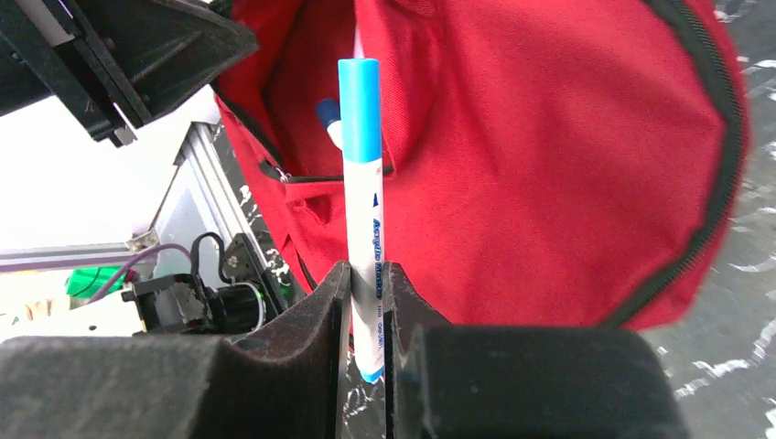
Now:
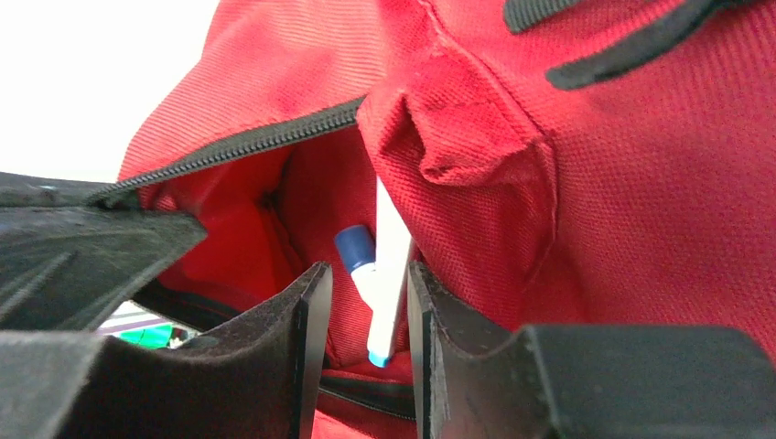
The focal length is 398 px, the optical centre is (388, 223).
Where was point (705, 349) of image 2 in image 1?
on the gripper
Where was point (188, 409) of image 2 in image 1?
on the gripper
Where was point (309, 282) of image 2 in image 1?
on the gripper
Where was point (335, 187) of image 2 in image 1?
[312, 77]
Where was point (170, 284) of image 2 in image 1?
[223, 94]
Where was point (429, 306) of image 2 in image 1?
on the gripper
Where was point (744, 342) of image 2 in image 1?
on the gripper
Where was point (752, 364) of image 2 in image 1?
on the gripper
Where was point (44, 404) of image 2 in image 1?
on the gripper
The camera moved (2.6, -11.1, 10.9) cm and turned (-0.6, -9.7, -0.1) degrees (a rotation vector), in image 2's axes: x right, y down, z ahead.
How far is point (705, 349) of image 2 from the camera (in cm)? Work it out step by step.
Match in image 1: it moves with the camera, so can't triangulate
Depth by eye ≈ 3.3 cm
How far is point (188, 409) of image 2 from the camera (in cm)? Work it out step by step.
Match in image 1: it moves with the camera, so can't triangulate
Depth by eye ≈ 5.1 cm
